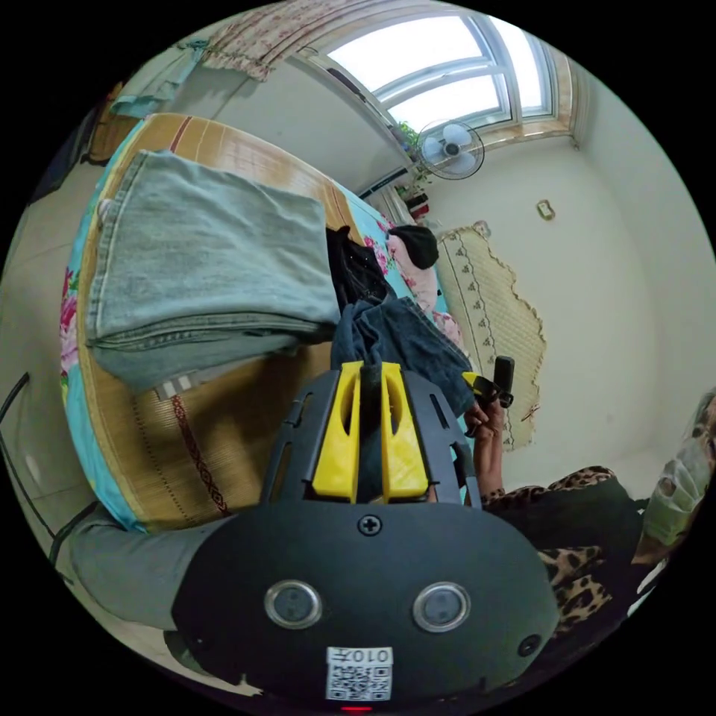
If I'm looking through this camera, how far away is the spot at pixel (292, 313)? (in cm)
Answer:
23.1
If I'm looking through this camera, how far away is the spot at pixel (273, 430)? (in cm)
Answer:
31.1
If I'm looking through this camera, how far away is the spot at pixel (214, 399)? (in cm)
Answer:
24.9
If I'm looking through this camera, how far away is the spot at pixel (393, 273)? (in cm)
Answer:
87.5
If I'm looking through this camera, how far away is the spot at pixel (324, 303)? (in cm)
Answer:
28.3
If I'm looking through this camera, how far away is the spot at pixel (253, 283)? (in cm)
Answer:
20.5
